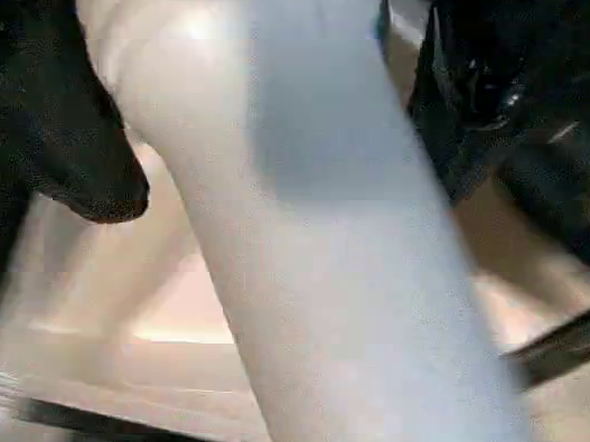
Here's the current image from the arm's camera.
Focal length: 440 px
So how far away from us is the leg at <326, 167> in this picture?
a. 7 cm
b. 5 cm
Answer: a
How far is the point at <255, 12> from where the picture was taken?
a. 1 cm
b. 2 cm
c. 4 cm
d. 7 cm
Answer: d
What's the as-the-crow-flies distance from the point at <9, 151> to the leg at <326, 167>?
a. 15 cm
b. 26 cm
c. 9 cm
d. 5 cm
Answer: d
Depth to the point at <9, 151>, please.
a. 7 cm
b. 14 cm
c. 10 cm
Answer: a
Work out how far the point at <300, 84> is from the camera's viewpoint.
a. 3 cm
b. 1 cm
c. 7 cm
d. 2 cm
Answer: c
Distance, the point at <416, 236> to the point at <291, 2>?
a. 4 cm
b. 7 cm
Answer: a
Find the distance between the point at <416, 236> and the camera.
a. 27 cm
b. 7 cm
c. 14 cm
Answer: b
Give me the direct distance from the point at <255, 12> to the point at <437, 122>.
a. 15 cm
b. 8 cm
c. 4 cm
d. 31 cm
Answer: c
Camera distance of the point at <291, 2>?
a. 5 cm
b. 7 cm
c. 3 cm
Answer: b
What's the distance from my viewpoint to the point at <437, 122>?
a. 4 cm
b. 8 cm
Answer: b
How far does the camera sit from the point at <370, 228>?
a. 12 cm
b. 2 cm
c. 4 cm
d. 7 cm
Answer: d
